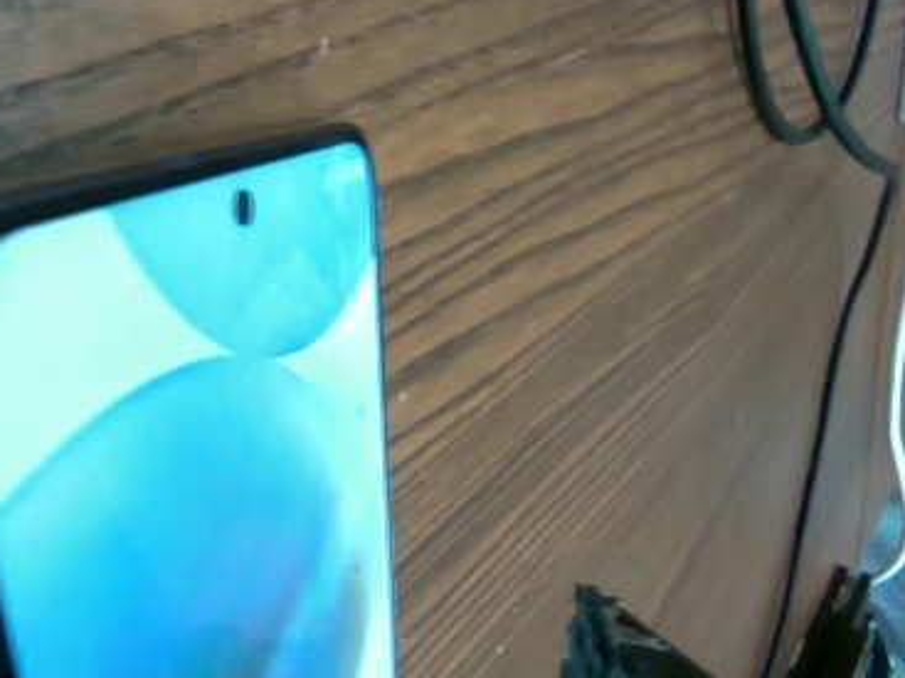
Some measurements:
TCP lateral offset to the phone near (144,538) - 1.8 cm left.
